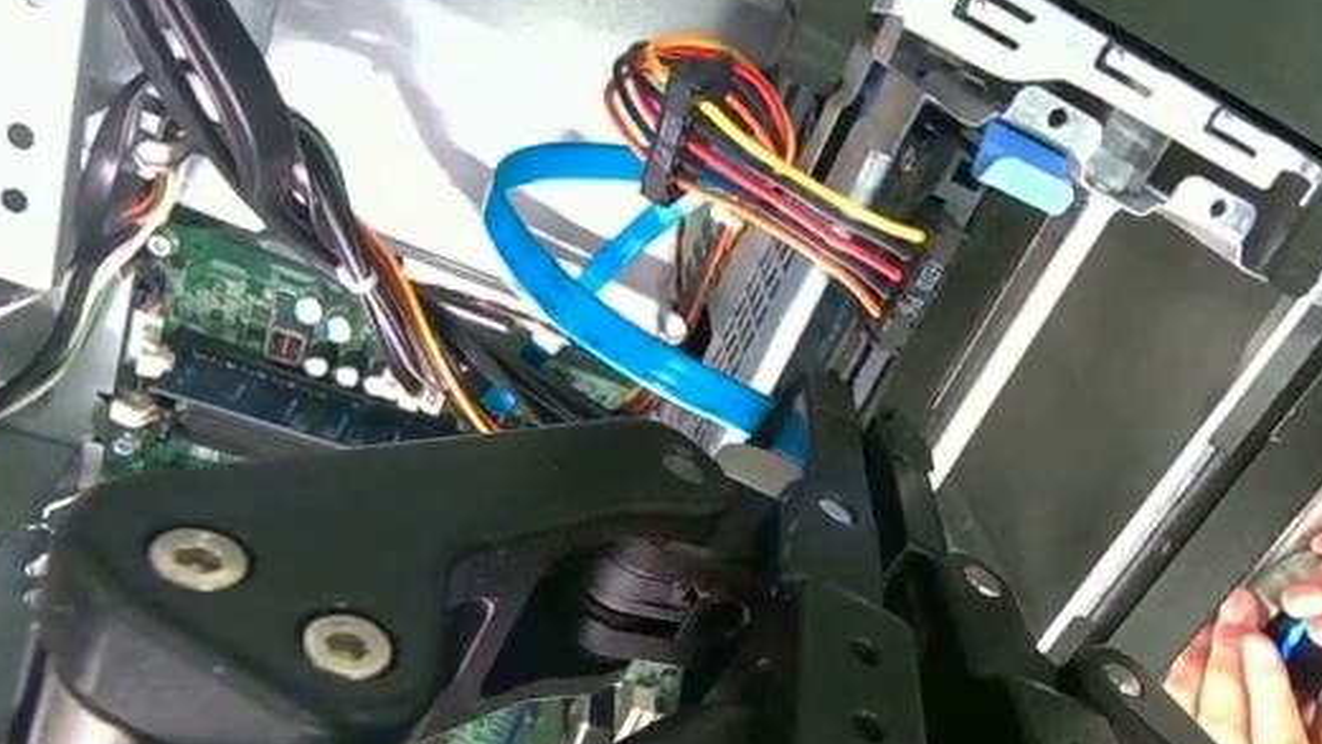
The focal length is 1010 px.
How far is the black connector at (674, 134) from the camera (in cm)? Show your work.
True size ≈ 2.5 cm
Edge pixels: (647, 197), (708, 60)
Size in the image = √((708 − 647)² + (197 − 60)²) = 150 px
Depth = focal length × true size ÷ size in the image = 1010 × 2.5 ÷ 150 = 16.8 cm
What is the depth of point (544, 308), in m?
0.157
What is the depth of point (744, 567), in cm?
11.3
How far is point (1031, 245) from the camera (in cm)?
18.3
